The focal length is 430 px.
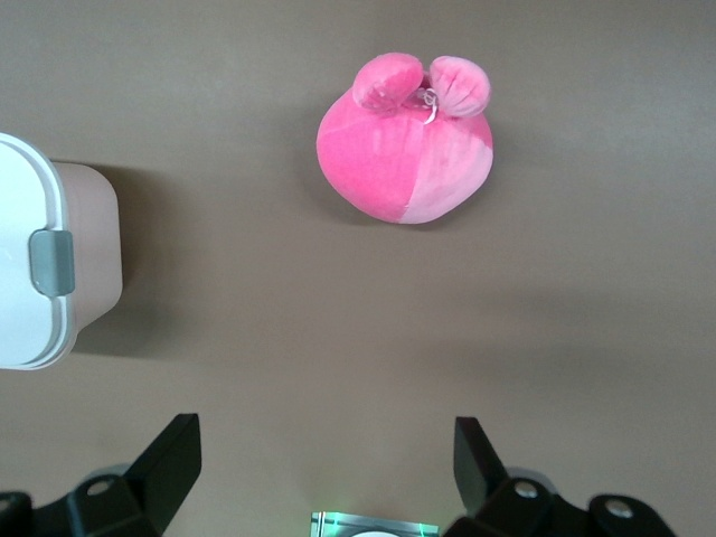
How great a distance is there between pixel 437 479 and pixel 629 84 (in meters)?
0.58

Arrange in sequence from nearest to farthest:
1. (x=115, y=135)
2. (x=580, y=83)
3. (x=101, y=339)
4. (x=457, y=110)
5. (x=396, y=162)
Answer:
1. (x=457, y=110)
2. (x=396, y=162)
3. (x=580, y=83)
4. (x=115, y=135)
5. (x=101, y=339)

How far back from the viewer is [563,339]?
57.3 cm

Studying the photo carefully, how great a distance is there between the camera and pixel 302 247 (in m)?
0.56

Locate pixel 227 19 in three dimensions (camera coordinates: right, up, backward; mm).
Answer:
(-157, 295, -505)

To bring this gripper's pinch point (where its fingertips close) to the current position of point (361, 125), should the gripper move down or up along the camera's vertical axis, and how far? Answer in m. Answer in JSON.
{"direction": "up", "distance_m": 0.193}

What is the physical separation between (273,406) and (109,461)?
280mm

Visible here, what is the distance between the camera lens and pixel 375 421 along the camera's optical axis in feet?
2.02

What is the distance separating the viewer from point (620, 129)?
0.51m

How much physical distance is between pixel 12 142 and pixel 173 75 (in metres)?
0.19

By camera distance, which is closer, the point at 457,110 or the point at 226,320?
the point at 457,110

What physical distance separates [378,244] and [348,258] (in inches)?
1.72

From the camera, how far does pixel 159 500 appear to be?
0.394 ft

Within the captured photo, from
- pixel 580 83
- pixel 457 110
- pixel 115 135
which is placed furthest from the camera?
pixel 115 135

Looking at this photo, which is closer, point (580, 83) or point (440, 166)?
point (440, 166)

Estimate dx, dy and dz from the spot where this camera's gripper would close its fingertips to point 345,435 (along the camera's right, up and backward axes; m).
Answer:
(-0.012, -0.179, -0.460)

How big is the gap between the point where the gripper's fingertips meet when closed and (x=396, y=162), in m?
0.29

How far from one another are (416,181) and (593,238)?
0.28 metres

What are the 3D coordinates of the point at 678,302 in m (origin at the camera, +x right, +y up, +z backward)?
(0.411, -0.042, -0.554)

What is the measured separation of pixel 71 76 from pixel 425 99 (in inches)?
17.80

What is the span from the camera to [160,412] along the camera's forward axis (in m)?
0.63

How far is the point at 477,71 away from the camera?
333 mm

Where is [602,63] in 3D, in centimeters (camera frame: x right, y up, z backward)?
(27.9, 23.9, -49.5)

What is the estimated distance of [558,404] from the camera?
595 millimetres

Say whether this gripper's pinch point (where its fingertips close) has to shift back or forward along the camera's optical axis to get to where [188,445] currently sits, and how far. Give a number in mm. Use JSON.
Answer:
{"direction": "back", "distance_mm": 23}

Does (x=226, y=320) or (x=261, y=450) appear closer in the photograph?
(x=226, y=320)

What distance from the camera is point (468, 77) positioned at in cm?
33.2
